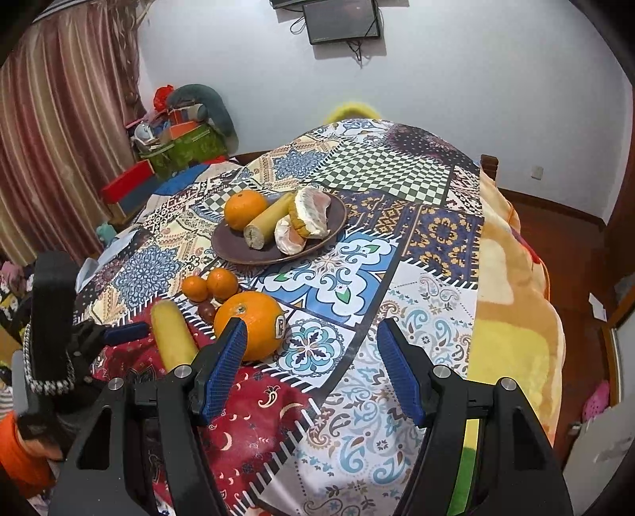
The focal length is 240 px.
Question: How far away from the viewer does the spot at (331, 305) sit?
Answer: 22.7 centimetres.

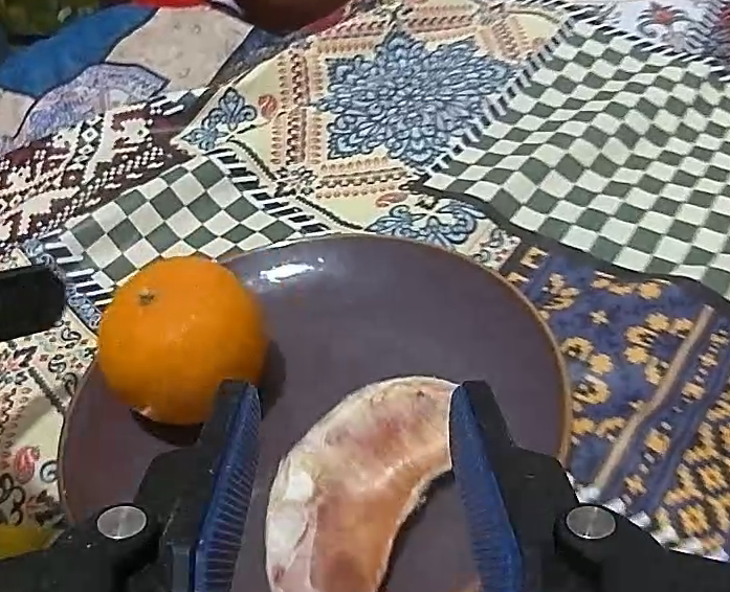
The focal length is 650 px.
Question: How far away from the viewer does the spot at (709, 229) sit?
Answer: 28.6 centimetres.

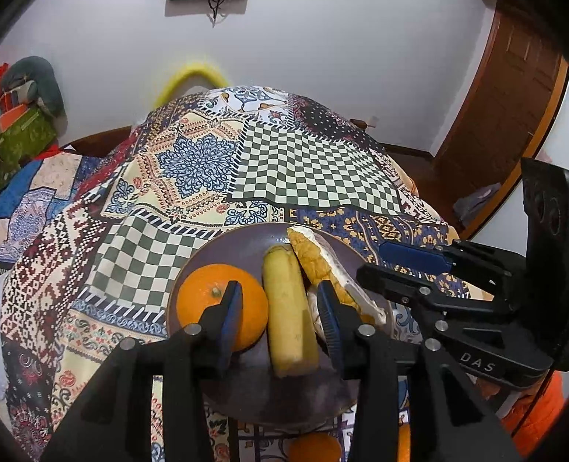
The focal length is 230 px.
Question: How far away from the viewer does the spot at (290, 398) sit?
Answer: 13.3 centimetres.

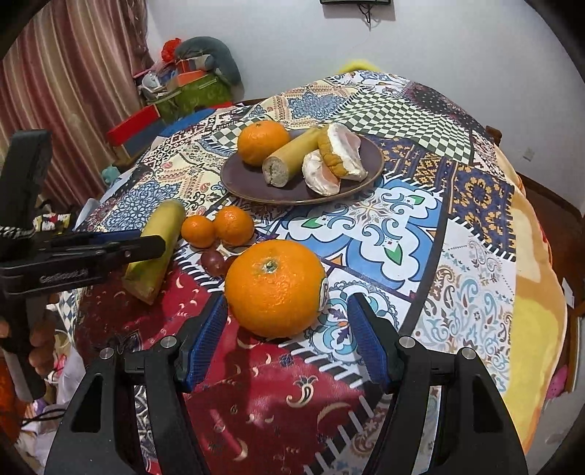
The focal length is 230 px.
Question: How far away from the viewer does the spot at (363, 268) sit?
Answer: 15.6 centimetres.

